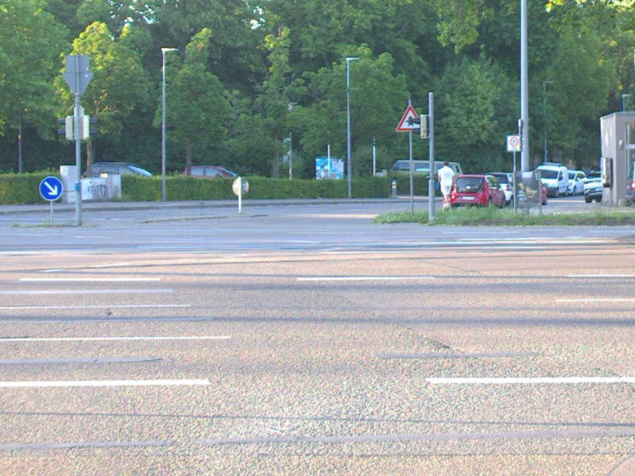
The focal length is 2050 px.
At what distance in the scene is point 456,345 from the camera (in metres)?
16.1

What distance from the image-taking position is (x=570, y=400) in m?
13.1

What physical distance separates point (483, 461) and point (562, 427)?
1362mm

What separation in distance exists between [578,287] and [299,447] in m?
11.0

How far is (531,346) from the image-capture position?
1603 centimetres

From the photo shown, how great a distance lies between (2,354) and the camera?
50.3ft

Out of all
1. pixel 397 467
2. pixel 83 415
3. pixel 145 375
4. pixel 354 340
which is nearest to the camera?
pixel 397 467

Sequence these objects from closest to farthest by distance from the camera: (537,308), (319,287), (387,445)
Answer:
(387,445)
(537,308)
(319,287)

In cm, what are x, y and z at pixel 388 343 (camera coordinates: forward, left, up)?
(1621, -56, -83)

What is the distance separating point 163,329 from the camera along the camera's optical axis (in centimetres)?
1732

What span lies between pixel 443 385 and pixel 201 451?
3242 millimetres

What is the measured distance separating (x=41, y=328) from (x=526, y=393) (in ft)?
17.7

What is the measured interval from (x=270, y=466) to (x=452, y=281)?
11891 mm

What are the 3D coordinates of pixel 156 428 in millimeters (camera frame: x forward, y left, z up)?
(11563, 909, -1066)

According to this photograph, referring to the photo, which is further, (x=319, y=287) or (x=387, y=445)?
(x=319, y=287)

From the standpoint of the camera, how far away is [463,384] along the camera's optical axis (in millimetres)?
13693

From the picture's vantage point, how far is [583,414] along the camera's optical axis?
12.4 meters

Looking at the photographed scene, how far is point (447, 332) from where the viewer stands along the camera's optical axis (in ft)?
55.7

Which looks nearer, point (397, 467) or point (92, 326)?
point (397, 467)

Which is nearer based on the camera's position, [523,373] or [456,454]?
[456,454]

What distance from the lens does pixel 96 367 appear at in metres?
14.5

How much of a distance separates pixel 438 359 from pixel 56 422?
413 cm

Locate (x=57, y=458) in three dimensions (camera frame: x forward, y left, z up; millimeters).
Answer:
(10435, 1320, -1110)
